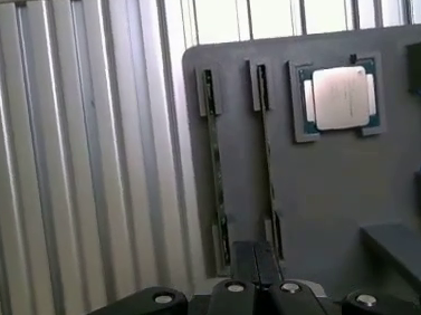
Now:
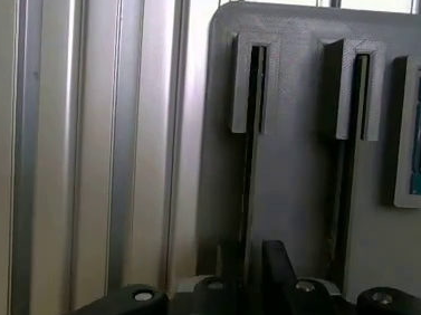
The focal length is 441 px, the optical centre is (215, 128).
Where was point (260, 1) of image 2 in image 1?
[206, 43]
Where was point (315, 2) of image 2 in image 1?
[238, 38]
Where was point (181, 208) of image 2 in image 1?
[184, 164]
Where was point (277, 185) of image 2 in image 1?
[233, 142]
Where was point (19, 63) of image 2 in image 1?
[82, 99]
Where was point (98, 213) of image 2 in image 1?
[139, 174]
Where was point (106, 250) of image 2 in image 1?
[147, 194]
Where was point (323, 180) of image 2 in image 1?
[258, 135]
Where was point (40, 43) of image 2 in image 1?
[92, 86]
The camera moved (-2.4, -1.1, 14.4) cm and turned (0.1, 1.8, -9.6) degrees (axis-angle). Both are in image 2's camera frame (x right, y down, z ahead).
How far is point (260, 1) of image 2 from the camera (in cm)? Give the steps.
Match in image 1: (206, 43)
Lens distortion: small
With the camera's turn undone = (206, 43) rotated by (-0.1, -1.8, 9.6) degrees = (206, 42)
Shift in x = 206 − 260 = -54 px
Pixels from centre = 206 − 215 = -9 px
Depth = (focal length × move right − pixels from centre × move ahead) ÷ shift = (441 × (-2.4) − (-9) × 14.4) ÷ (-54) = (-1058.4 − (-129.6)) ÷ (-54) = -928.8 ÷ (-54) = 17.2 cm
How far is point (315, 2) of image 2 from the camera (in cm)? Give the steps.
Match in image 1: (238, 38)
Lens distortion: small
With the camera's turn undone = (238, 38) rotated by (-0.1, -1.8, 9.6) degrees = (239, 43)
Shift in x = 239 − 315 = -76 px
Pixels from centre = 239 − 215 = 24 px
Depth = (focal length × move right − pixels from centre × move ahead) ÷ shift = (441 × (-2.4) − 24 × 14.4) ÷ (-76) = (-1058.4 − 345.6) ÷ (-76) = -1404 ÷ (-76) = 18.5 cm
